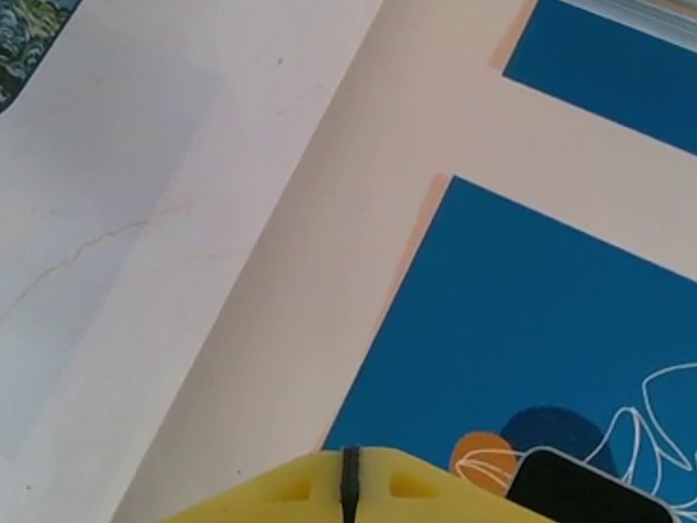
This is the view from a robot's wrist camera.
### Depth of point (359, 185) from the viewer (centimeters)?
Approx. 69.9 cm.

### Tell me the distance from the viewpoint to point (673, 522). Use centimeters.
Approx. 18.3 cm.

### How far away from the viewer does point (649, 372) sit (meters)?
Approx. 0.651 m.

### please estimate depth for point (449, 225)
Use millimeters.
Approx. 688 mm.

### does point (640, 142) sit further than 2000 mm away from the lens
No.

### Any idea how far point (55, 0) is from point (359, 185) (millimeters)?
Approx. 548 mm.

